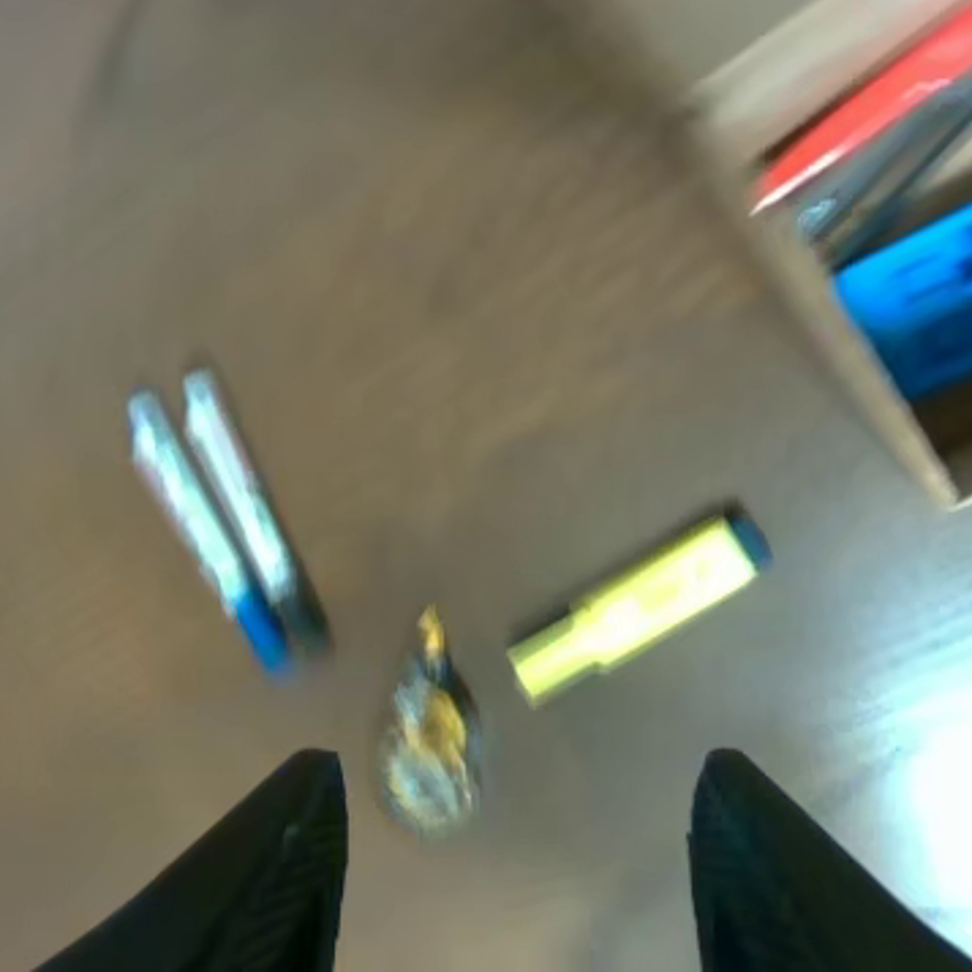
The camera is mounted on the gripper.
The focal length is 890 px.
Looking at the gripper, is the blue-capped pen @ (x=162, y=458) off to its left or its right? left
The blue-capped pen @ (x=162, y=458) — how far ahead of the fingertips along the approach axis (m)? 0.314
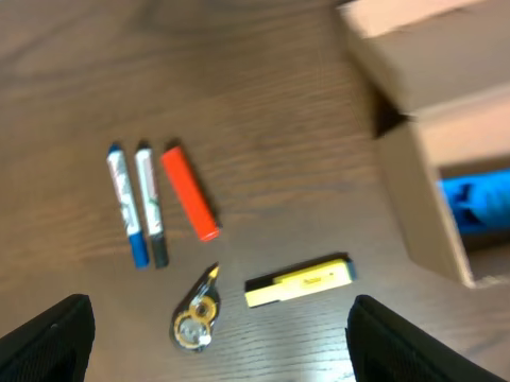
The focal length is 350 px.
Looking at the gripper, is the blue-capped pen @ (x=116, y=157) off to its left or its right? left
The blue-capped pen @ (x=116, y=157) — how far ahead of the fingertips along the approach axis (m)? 0.293
